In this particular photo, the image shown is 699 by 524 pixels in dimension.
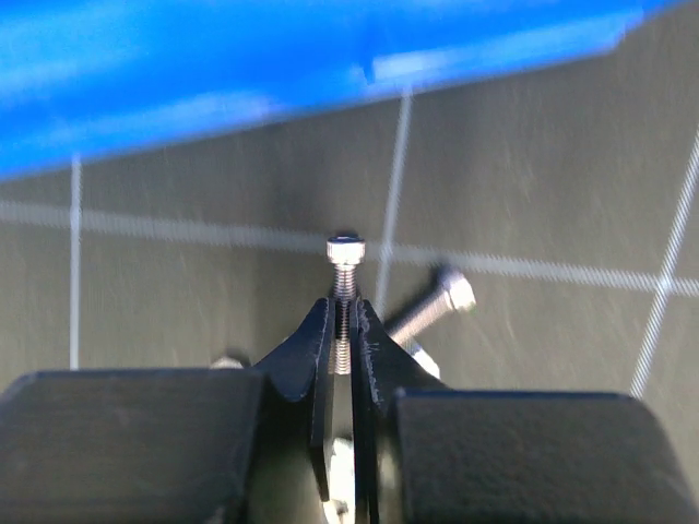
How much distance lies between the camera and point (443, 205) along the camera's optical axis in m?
0.150

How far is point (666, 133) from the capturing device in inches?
5.81

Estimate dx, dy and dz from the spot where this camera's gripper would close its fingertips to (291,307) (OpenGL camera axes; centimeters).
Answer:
(-1.9, 0.1, -0.5)

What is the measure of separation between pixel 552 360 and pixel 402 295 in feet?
0.207

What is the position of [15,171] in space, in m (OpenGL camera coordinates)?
(-0.114, 0.030, -0.144)

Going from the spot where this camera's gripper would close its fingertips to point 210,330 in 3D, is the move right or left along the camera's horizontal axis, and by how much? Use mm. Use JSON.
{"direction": "left", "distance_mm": 48}

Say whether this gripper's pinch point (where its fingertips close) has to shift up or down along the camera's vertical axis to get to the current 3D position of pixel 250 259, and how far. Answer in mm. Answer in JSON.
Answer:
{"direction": "up", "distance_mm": 19}

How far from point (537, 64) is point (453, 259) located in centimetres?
7.1

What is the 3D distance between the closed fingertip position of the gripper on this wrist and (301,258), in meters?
0.024

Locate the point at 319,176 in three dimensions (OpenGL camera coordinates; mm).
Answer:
(-11, 29, -147)

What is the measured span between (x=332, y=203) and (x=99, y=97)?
82 millimetres

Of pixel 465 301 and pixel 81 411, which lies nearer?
pixel 81 411

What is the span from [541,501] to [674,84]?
0.558ft

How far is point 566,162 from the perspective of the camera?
14.8cm

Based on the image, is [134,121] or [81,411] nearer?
[81,411]

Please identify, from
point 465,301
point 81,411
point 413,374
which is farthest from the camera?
point 465,301

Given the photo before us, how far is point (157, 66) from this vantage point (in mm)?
135

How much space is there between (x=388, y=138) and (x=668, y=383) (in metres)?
0.143

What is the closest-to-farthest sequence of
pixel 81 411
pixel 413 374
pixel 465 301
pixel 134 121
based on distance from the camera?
pixel 81 411, pixel 413 374, pixel 134 121, pixel 465 301

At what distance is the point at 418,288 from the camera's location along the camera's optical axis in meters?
0.154

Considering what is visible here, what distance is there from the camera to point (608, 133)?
14.7cm

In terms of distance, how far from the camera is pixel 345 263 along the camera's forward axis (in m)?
0.143

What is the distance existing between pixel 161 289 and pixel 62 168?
0.171ft

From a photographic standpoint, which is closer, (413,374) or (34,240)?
(413,374)

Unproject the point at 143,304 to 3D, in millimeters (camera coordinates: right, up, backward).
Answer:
(-74, -15, -153)

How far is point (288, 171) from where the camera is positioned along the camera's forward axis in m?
0.146

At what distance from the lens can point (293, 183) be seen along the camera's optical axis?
0.482 feet
